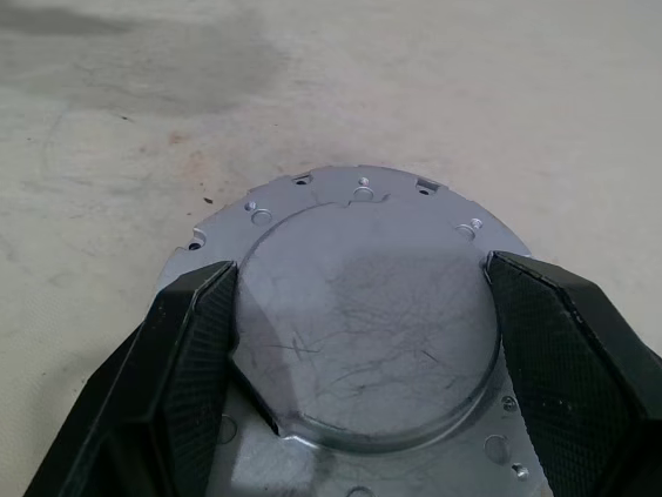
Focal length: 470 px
Straight-line distance, the closed lid at x=362, y=320 to pixel x=430, y=199: 1.7 inches.
In this image, the depth of the closed lid at x=362, y=320 is roughly 3.8 inches.
In camera coordinates, pixel x=26, y=246 has a depth of 5.6 inches.
